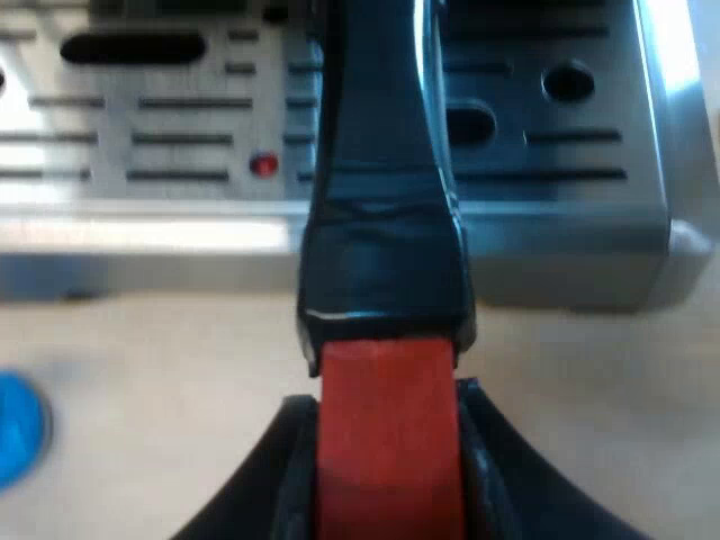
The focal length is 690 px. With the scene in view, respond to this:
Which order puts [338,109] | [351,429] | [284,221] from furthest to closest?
1. [284,221]
2. [338,109]
3. [351,429]

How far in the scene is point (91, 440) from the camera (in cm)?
27.3

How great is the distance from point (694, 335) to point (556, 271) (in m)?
0.08

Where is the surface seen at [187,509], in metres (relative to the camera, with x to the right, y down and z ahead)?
(-0.069, 0.086, 0.262)

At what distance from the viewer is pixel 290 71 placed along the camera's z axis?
0.27 meters

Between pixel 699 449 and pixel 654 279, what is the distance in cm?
7.1

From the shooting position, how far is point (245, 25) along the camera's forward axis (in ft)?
0.90

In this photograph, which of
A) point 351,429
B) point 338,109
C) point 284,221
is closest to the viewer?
point 351,429

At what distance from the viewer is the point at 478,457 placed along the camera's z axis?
86mm

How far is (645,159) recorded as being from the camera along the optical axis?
24.6 cm

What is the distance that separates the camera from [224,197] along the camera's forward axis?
24.7 centimetres

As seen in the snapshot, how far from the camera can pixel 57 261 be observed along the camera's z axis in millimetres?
253

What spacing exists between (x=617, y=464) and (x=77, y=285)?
0.22 metres

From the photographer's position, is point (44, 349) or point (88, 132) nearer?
point (88, 132)

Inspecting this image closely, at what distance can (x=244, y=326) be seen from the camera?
0.29 m

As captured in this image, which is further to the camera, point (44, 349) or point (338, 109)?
point (44, 349)

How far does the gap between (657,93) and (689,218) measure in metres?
0.05

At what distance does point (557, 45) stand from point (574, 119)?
3.4 cm

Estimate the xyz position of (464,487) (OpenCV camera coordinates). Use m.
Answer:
(0.012, 0.027, 0.092)

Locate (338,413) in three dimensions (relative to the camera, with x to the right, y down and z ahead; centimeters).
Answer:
(-0.4, 1.8, 9.6)

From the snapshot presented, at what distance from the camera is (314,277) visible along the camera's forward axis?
107 millimetres

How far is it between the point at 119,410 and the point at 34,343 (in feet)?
0.16

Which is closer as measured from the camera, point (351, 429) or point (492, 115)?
point (351, 429)
